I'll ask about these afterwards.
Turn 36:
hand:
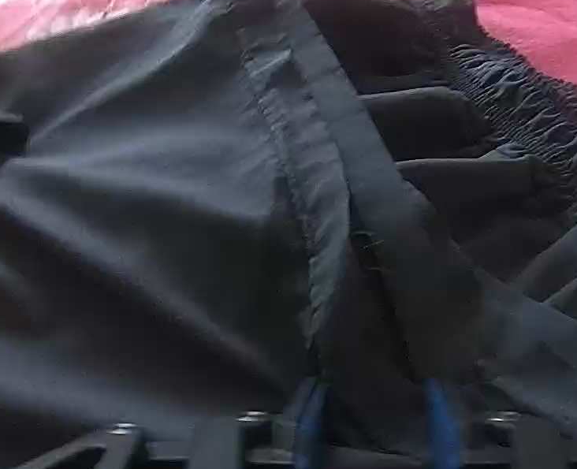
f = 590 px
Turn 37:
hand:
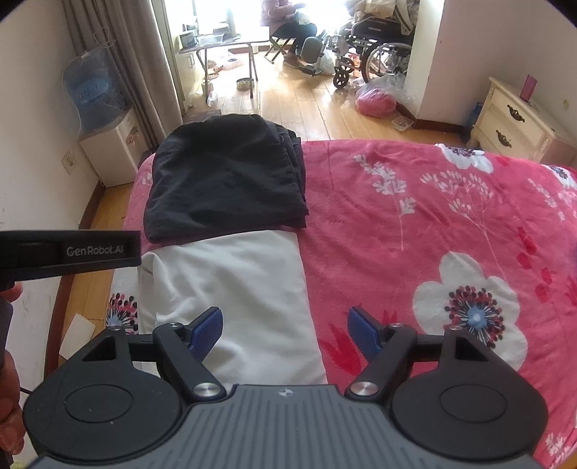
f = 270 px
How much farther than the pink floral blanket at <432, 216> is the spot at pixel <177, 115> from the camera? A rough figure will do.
32 inches

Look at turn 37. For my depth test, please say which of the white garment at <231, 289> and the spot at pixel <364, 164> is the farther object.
The spot at pixel <364, 164>

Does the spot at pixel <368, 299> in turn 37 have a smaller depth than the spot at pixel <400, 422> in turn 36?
No

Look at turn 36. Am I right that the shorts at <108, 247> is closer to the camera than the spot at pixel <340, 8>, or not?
Yes

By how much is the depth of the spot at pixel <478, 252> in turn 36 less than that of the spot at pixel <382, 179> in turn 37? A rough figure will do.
13 inches

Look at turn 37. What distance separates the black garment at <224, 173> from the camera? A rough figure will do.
17 inches

